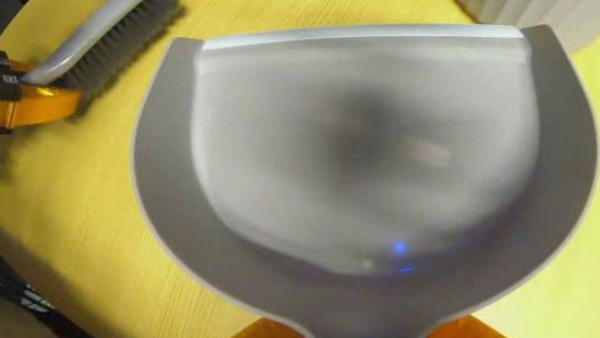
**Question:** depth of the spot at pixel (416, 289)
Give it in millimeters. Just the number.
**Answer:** 129

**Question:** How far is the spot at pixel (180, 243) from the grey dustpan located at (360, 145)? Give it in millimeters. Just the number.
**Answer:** 94

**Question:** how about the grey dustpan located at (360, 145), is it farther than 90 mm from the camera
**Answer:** yes

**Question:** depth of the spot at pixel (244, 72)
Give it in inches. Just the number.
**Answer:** 7.0

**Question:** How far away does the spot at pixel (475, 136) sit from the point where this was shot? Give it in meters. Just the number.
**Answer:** 0.147

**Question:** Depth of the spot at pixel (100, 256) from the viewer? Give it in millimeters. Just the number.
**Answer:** 265

